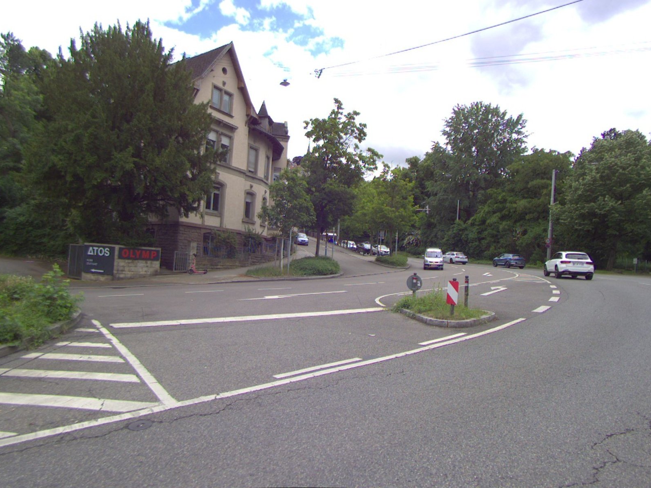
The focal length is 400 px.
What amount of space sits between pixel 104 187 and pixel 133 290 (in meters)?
9.10

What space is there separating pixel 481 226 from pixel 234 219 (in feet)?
140

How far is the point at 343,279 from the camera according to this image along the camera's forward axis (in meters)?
19.7

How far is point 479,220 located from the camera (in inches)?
2438

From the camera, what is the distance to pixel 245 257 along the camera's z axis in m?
29.2

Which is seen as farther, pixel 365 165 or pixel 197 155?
pixel 365 165

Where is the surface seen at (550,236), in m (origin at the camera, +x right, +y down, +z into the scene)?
(26.61, -0.79, 49.09)

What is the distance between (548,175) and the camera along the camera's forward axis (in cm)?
5565

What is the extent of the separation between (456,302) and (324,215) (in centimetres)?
2302

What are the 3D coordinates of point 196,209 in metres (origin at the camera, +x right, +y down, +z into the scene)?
(-7.98, -2.06, 24.29)

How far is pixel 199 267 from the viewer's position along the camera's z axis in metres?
24.3

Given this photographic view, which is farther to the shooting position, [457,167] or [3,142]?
[457,167]

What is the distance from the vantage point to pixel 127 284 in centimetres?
1680

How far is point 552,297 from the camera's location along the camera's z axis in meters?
13.5

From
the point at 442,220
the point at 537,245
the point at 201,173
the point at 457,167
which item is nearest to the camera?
the point at 201,173

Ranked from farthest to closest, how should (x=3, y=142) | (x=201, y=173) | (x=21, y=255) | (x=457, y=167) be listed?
(x=457, y=167)
(x=3, y=142)
(x=21, y=255)
(x=201, y=173)

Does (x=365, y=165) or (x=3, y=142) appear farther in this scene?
(x=3, y=142)

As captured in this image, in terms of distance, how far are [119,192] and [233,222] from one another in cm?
1044

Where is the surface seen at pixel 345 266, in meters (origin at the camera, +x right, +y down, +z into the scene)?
(1.47, 1.63, 30.90)

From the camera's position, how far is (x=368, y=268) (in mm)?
30094

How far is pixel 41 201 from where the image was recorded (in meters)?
28.2

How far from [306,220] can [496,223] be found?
40.3m

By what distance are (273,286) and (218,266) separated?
11.5 metres
